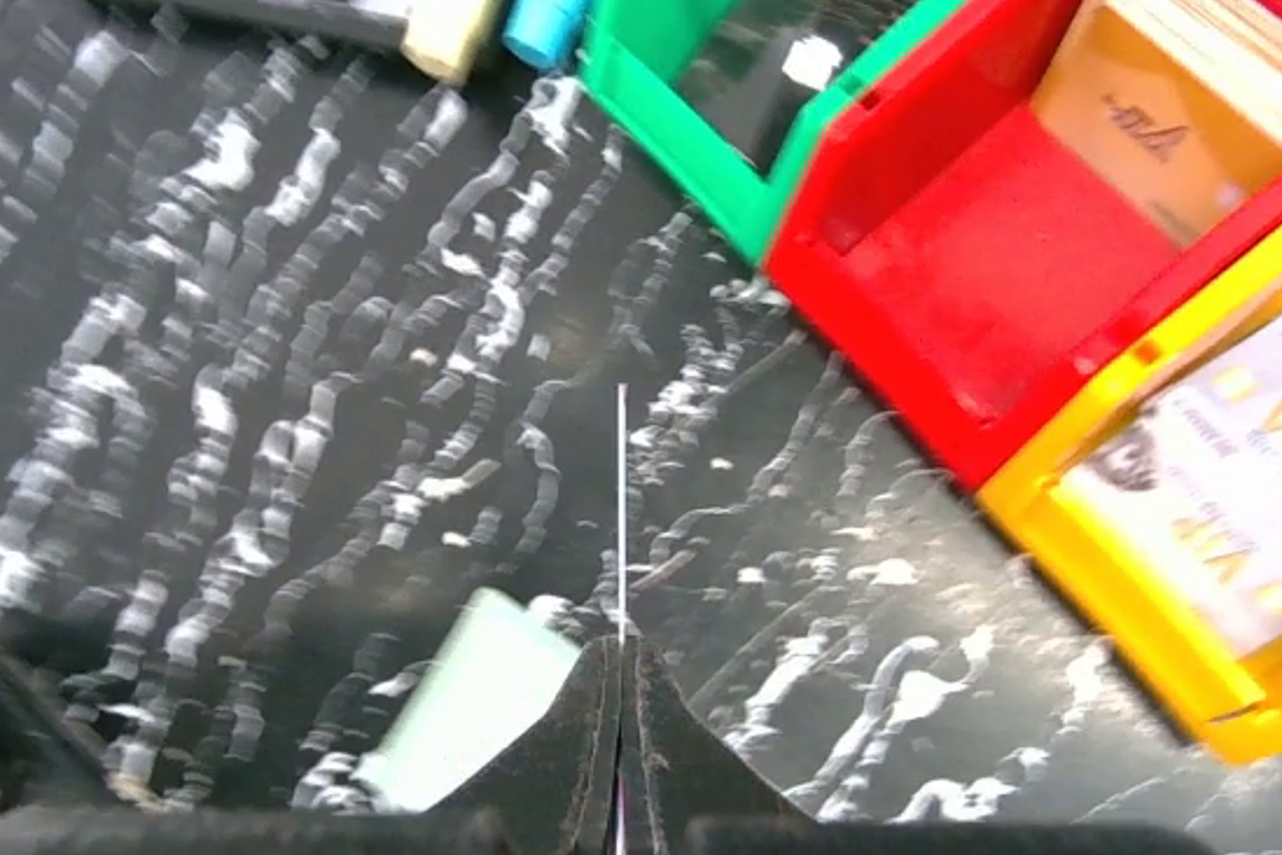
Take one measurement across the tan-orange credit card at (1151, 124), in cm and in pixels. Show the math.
Actual span ~ 5.1 cm
Endpoints: (1104, 179), (1203, 64)
Span in pixels = sqrt((1203 - 1104)**2 + (179 - 64)**2) = 152 px
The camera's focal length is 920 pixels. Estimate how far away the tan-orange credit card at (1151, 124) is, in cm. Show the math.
Depth = focal length * actual span / span in pixels = 920 * 5.1 / 152 = 30.9 cm
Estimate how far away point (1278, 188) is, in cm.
26.5
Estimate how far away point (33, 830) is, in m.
0.034
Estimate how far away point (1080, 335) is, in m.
0.345
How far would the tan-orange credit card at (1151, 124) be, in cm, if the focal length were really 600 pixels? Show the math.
Depth = focal length * actual span / span in pixels = 600 * 5.1 / 152 = 20.1 cm
